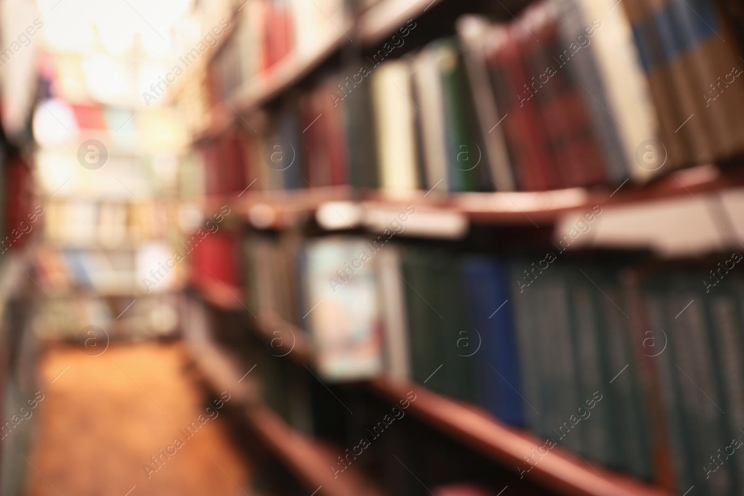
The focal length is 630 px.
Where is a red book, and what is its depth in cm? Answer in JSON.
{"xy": [519, 112], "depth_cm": 73.1}
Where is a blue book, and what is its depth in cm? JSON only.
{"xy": [493, 338], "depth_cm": 78.9}
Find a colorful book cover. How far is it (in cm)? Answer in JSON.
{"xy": [342, 309], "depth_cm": 102.0}
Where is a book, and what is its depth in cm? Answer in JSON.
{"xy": [484, 100], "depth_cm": 78.2}
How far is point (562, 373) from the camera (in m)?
0.715
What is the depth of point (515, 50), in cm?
72.5
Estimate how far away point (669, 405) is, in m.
0.613
